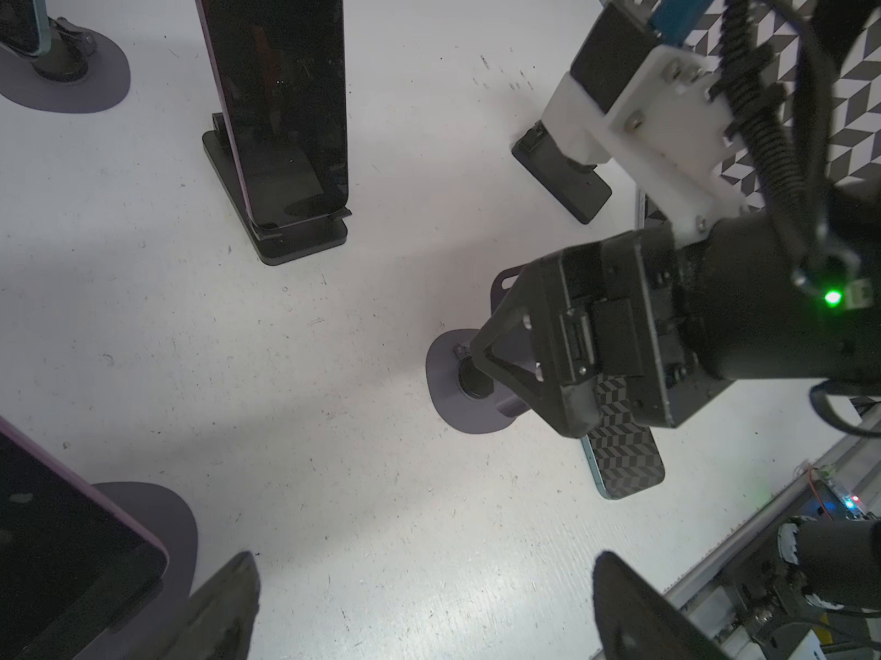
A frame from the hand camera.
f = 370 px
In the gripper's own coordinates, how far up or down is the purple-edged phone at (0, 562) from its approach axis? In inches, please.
0.9 in down
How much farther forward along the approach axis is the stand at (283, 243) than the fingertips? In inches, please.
8.7 in
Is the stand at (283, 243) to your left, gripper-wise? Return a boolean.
True
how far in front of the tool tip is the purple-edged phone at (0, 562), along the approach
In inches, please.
0.8 in
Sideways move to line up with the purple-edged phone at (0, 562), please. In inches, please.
5.4 in to the left
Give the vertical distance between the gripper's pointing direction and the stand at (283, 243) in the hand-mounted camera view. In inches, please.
1.4 in up
